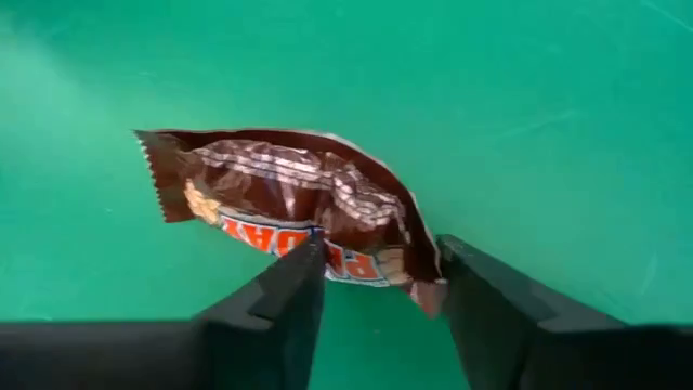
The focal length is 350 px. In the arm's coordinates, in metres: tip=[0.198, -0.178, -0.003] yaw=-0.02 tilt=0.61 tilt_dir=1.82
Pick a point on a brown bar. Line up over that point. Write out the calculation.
Brown bar: at (292, 200)
Going straight down, the gripper lands at: (379, 252)
Error right in the image ≈ -0.021 m
Error up in the image ≈ 0.013 m
Image right, in the arm's axes = (cos(yaw), sin(yaw)) = (cos(-0.02), sin(-0.02)) = (1.000, -0.020)
Image up, in the arm's axes = (-sin(yaw), cos(yaw)) = (0.020, 1.000)
Move = error right * image right + error up * image up = -0.021 * (1.000, -0.020) + 0.013 * (0.020, 1.000) = (-0.021, 0.013) m
Target = tip + move = (0.198, -0.178) + (-0.021, 0.013) = (0.177, -0.165) m
Distance to move = sqrt((-0.021)^2 + 0.013^2) = 0.025 m
Lined up before the move (within 0.02 m)? 0.025 >= 0.02, so no
